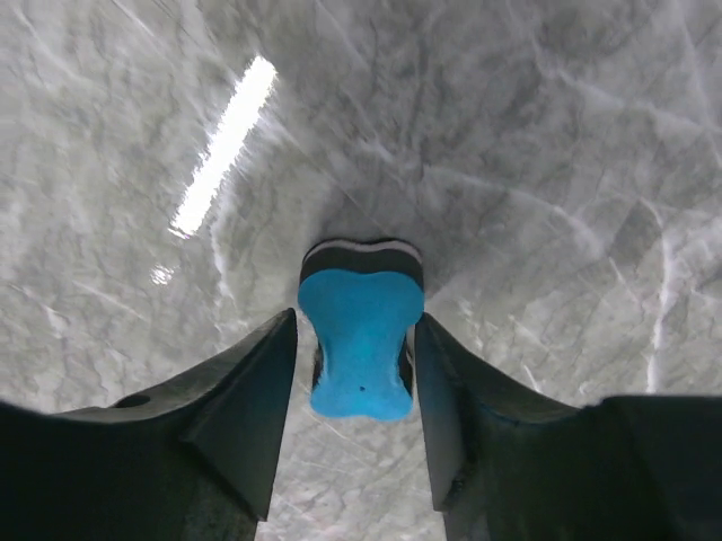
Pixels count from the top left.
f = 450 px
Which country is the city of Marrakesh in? Marrakesh is in Morocco.
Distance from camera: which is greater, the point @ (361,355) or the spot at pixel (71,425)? the point @ (361,355)
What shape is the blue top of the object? Like an hourglass, narrower in the middle
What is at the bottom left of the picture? It is a dark gripper finger.
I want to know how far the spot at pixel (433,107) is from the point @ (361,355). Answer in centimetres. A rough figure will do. 8 cm
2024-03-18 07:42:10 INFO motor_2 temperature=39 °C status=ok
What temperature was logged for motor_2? The logged temperature for motor_2 was 39 °C.
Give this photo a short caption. Gripper around a blue-topped object on a marbled surface
